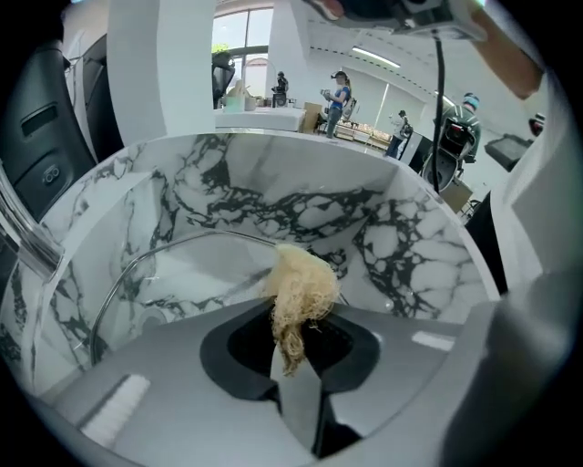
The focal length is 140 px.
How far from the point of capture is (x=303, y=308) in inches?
3.27

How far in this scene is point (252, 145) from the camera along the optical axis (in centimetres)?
13.1

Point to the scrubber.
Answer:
(301, 285)

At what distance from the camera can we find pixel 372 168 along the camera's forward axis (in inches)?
5.01

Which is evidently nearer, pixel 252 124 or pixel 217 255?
pixel 217 255

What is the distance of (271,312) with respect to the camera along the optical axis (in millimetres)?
90

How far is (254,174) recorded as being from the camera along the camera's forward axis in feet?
0.519

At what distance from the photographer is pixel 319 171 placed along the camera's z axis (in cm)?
14.4

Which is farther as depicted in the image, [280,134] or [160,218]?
[160,218]

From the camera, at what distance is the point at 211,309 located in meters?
0.158

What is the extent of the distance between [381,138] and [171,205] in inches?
183.76

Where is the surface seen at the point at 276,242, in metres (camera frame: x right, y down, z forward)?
(-0.019, 0.019, 0.239)

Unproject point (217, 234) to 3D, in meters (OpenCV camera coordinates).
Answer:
(-0.131, 0.007, 0.239)

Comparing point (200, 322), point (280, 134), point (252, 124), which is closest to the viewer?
point (200, 322)

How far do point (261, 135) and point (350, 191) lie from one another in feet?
0.387

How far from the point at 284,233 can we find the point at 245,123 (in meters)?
0.442

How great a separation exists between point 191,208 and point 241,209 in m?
0.103

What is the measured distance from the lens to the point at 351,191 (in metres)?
0.155
